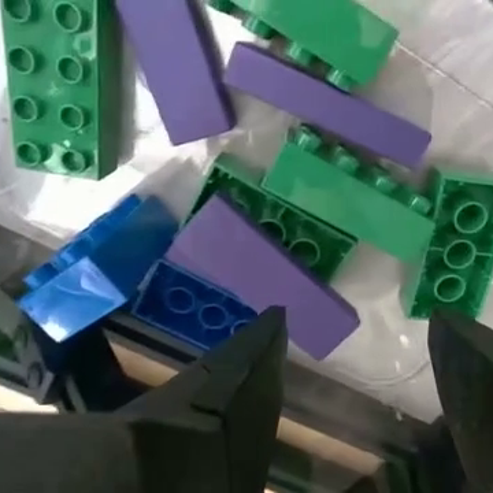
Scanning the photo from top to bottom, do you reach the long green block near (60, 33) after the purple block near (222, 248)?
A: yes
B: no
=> B
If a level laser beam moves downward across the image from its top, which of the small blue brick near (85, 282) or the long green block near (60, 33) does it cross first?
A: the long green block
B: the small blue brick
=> A
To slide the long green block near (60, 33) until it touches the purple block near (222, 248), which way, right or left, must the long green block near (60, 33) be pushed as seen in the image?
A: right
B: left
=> A
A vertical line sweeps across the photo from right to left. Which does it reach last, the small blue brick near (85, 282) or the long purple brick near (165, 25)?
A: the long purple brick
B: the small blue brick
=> B
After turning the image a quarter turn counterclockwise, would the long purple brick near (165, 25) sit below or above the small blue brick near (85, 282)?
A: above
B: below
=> A
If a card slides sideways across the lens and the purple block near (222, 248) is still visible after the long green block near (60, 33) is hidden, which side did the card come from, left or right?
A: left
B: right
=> A
